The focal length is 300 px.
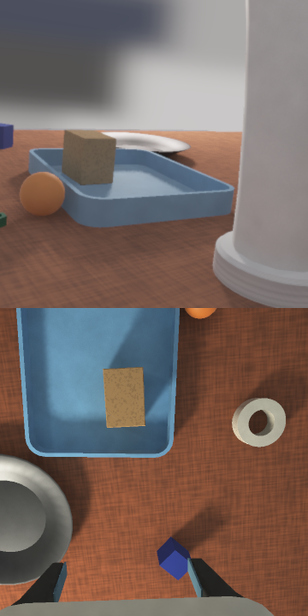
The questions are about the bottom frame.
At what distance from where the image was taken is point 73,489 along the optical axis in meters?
0.390

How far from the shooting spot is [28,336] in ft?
1.109

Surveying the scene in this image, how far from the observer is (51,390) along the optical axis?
0.355 m

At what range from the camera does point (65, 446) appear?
1.223 ft

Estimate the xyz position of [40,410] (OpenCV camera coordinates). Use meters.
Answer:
(-0.142, -0.063, 0.359)

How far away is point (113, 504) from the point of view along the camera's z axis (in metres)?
0.400

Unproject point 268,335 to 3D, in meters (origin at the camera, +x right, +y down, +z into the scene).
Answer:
(0.136, -0.151, 0.368)

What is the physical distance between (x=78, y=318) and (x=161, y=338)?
10.1 cm

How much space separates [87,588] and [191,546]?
0.536 feet

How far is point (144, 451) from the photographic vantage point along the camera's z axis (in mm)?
377

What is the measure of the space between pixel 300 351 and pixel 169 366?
16.0 centimetres

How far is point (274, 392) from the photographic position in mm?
386

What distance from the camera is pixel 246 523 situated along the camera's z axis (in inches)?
16.72

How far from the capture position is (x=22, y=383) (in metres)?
0.328

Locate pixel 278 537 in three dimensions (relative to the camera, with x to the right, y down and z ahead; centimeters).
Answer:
(17.4, 10.7, 43.4)
